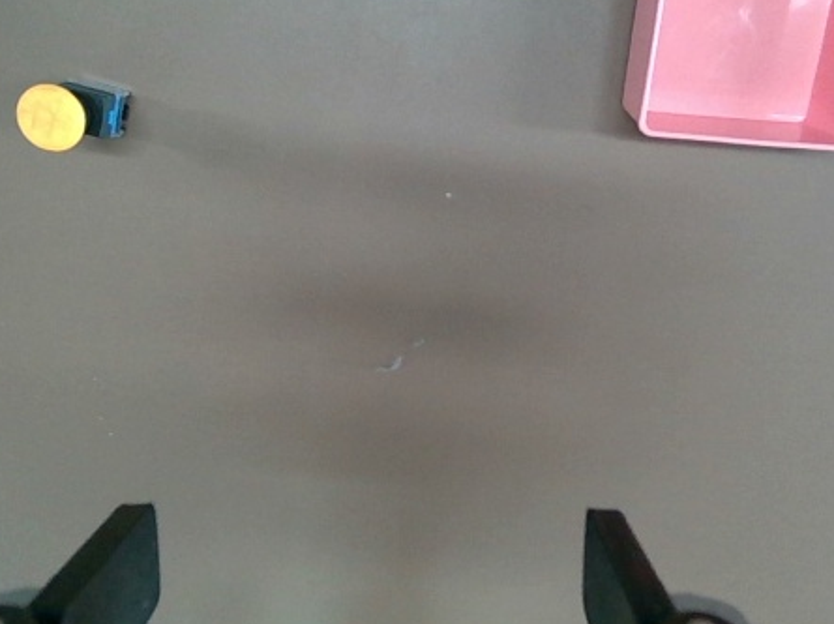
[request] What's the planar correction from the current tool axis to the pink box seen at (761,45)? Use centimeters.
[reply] right 23.9; up 16.8
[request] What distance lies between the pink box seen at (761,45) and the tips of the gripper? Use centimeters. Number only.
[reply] 44.9
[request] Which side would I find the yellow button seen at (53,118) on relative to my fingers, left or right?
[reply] left
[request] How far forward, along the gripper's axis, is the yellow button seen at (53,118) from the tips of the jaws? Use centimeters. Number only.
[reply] 27.3
